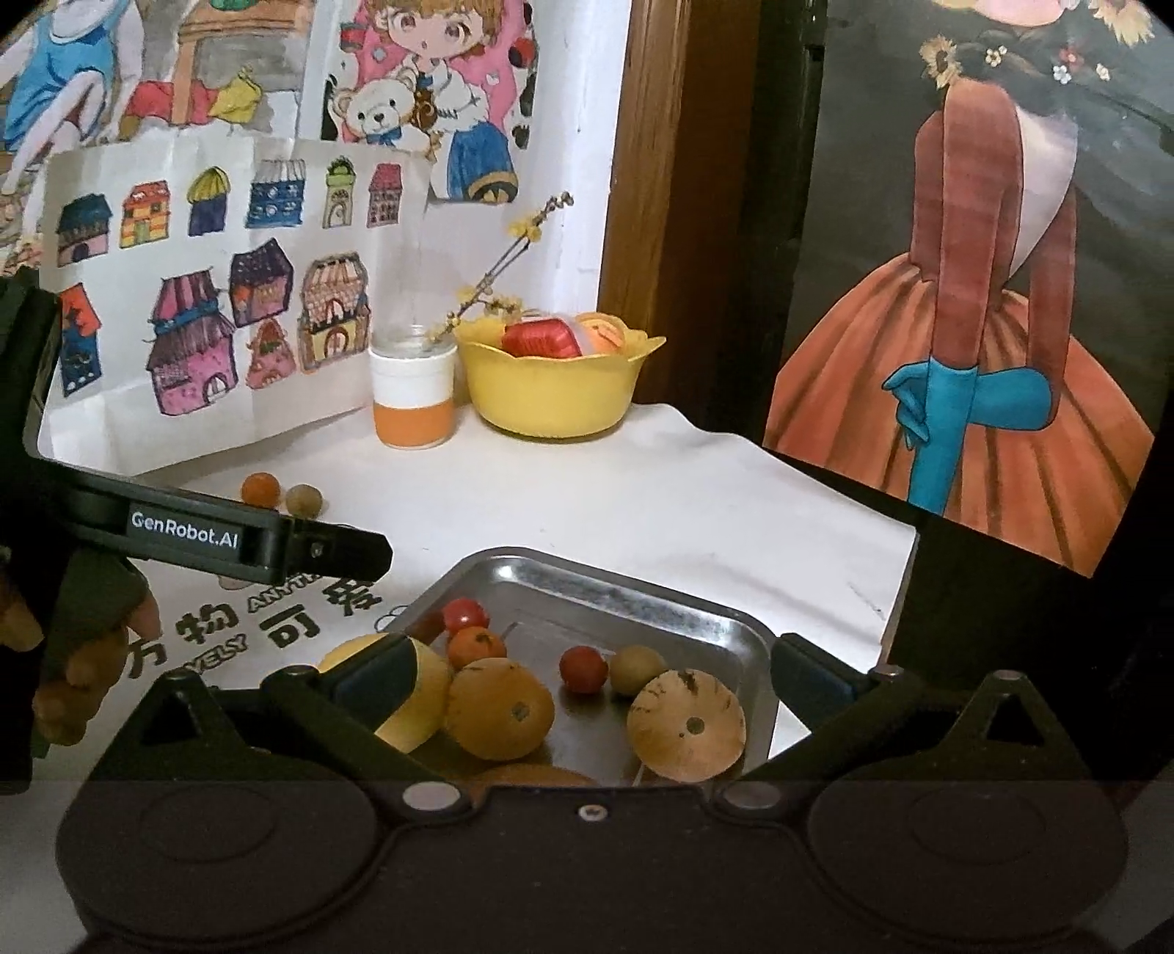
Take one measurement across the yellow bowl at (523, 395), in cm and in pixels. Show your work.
Physical size ≈ 16.1 cm
Edges: (466, 374), (634, 387)
Size in the image = √((634 − 466)² + (387 − 374)²) = 169 px
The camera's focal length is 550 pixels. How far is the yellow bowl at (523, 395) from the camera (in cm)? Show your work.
Distance from the camera = focal length × physical size / size in the image = 550 × 16.1 / 169 = 52.4 cm
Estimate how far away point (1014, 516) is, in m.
0.620
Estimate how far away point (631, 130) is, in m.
0.526
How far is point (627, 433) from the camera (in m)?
0.578
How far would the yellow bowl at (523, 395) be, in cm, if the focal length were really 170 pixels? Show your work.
Distance from the camera = focal length × physical size / size in the image = 170 × 16.1 / 169 = 16.2 cm
